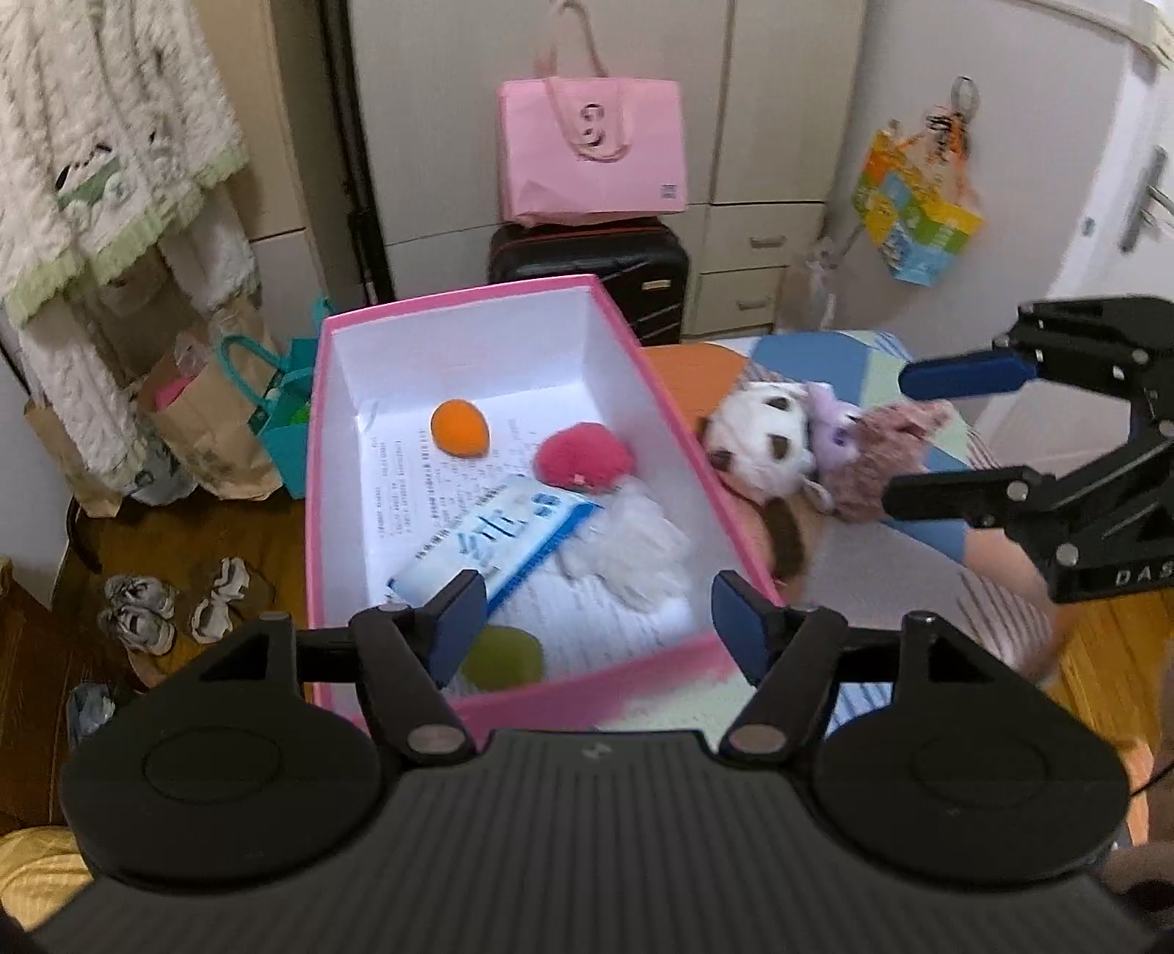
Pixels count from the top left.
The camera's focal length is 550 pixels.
After a quarter turn clockwise of the image, which of the green ball at (503,657) or the fluffy pink ball at (584,459) lies closer to the right edge?
=> The fluffy pink ball.
From the camera, which is not to the left of the other, the purple plush at (833,426) or the green ball at (503,657)?
=> The purple plush.
To crop this photo so the orange ball at (459,430) is cut out but the purple plush at (833,426) stays in, which side should be trimmed: left or right?
=> Left.
